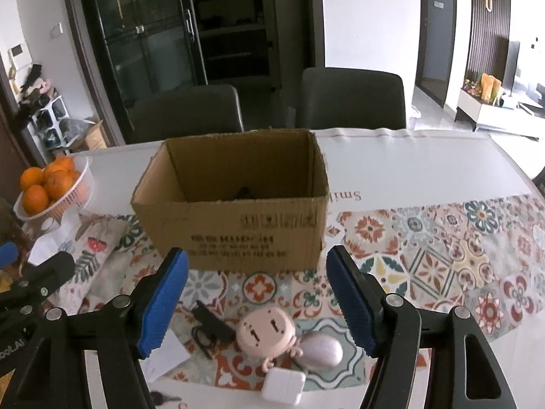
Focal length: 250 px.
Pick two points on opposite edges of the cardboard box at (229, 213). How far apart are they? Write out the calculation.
Real span: about 20.1 cm
Opposite edges: (228, 134), (231, 270)
Span in pixels = sqrt((231 - 228)^2 + (270 - 134)^2) = 136 px
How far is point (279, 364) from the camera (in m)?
0.252
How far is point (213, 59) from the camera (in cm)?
293.3
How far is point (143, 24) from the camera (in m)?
1.234
